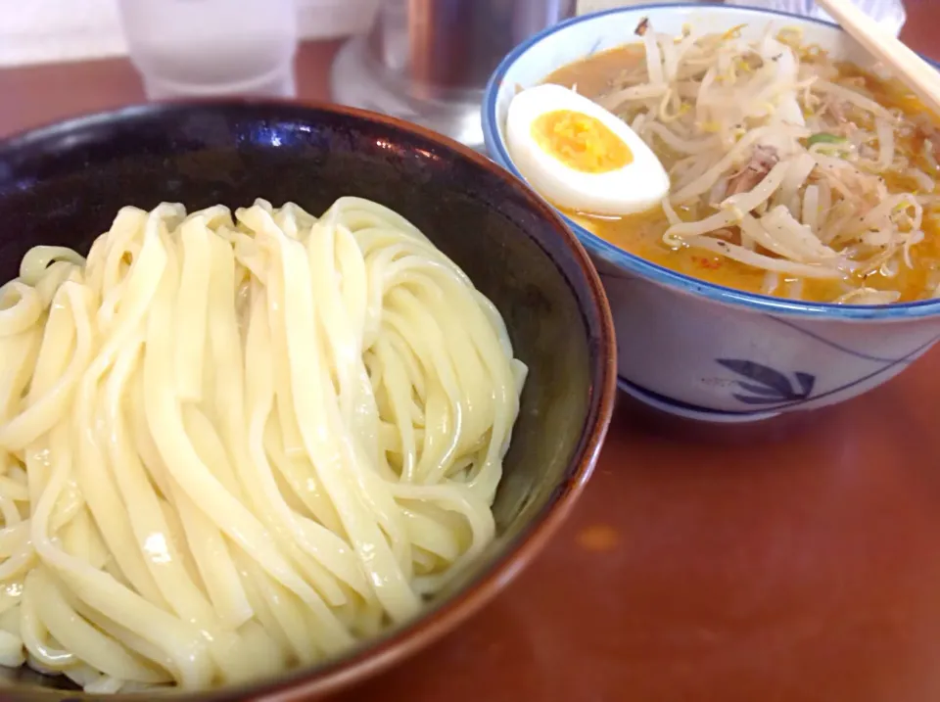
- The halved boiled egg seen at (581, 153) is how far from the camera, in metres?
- 0.347 m
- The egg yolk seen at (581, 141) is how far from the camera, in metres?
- 0.348 m
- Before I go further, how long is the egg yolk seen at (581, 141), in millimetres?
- 32 mm
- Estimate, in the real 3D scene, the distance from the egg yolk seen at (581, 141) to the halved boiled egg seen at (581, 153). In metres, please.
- 0.004 m
